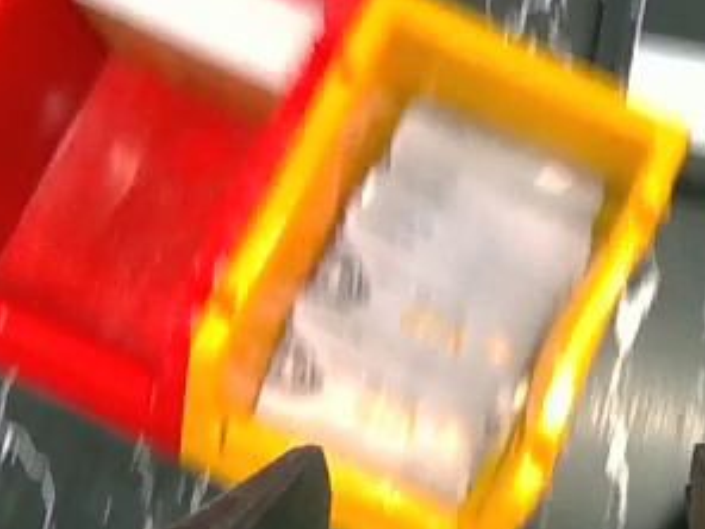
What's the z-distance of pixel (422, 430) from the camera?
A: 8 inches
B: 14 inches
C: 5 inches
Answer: B
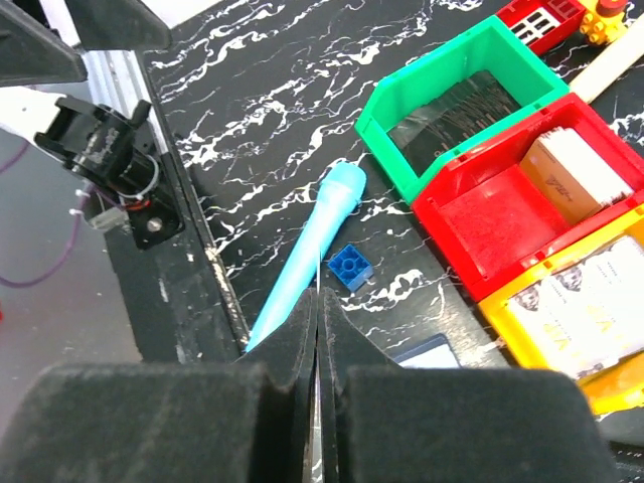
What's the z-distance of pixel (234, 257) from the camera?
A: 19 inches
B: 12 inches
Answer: A
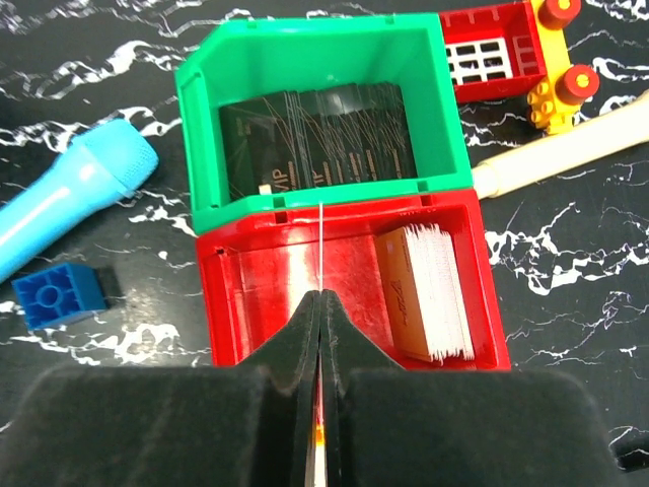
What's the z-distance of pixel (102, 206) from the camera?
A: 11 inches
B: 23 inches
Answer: A
